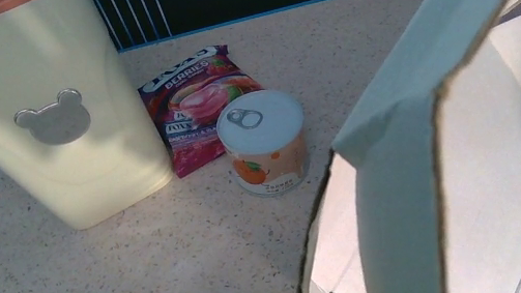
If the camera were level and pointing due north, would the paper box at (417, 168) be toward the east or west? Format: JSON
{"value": "east"}
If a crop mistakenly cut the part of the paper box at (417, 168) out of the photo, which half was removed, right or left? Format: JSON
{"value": "right"}
